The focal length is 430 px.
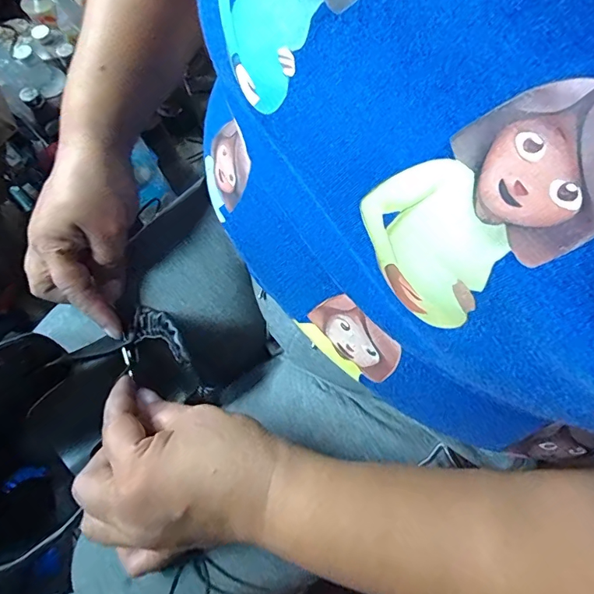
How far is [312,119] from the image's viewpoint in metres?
0.14

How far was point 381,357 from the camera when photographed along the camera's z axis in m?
0.21

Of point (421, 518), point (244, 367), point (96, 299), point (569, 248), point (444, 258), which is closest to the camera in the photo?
point (569, 248)

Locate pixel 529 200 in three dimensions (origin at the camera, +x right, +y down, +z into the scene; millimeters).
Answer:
(61, -25, 109)

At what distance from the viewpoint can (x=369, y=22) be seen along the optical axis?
4.89 inches

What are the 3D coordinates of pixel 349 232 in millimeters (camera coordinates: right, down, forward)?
(19, -24, 158)

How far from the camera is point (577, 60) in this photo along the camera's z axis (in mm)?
101

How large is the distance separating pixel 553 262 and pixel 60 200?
0.28 meters

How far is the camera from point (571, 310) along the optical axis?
0.356ft

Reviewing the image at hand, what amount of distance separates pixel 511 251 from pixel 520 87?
1.74 inches

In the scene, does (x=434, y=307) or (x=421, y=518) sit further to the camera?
(x=421, y=518)

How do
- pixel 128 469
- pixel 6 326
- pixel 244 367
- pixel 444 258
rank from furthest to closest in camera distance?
1. pixel 6 326
2. pixel 244 367
3. pixel 128 469
4. pixel 444 258

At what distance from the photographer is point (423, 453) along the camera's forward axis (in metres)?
0.29

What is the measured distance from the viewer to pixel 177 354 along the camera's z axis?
0.973 ft

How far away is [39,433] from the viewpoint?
0.32 meters

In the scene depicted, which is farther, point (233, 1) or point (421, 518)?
point (421, 518)

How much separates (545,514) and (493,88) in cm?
18.8

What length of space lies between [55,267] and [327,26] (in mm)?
238

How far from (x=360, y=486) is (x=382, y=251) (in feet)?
0.44

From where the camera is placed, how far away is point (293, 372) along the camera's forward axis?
0.32m

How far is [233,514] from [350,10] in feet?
0.75

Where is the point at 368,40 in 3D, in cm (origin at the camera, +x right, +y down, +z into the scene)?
(2.2, -8.0, 12.6)

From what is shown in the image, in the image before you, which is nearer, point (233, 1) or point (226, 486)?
point (233, 1)
